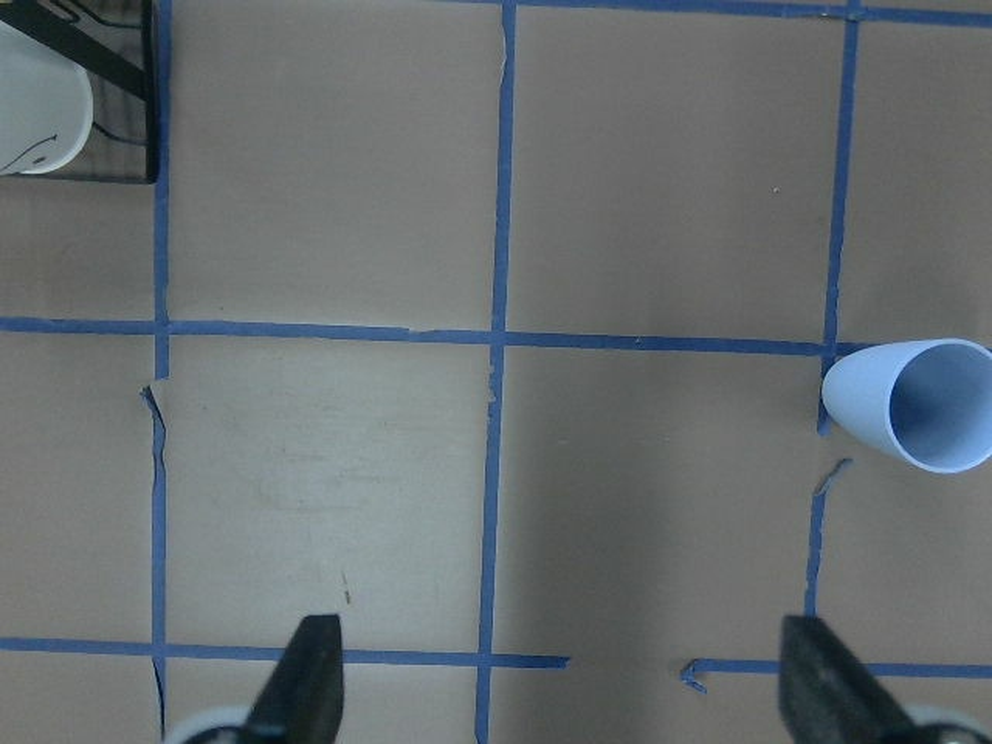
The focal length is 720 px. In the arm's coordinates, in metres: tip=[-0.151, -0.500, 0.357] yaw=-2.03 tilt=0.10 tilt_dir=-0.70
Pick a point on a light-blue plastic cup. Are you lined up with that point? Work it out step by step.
Light-blue plastic cup: at (915, 399)
Spot straight below the gripper: (510, 444)
Error right in the picture: about 0.285 m
Error up in the picture: about 0.029 m
Picture right, in the arm's axes = (cos(yaw), sin(yaw)) = (cos(-2.03), sin(-2.03)) = (-0.443, -0.896)
Picture up, in the arm's axes = (-sin(yaw), cos(yaw)) = (0.896, -0.443)
Move = error right * picture right + error up * picture up = 0.285 * (-0.443, -0.896) + 0.029 * (0.896, -0.443) = (-0.100, -0.268) m
New position = tip + move = (-0.151, -0.500) + (-0.100, -0.268) = (-0.251, -0.768) m
Distance to move = sqrt((-0.100)^2 + (-0.268)^2) = 0.286 m
Lined up (within 0.02 m)? 0.286 >= 0.02, so no
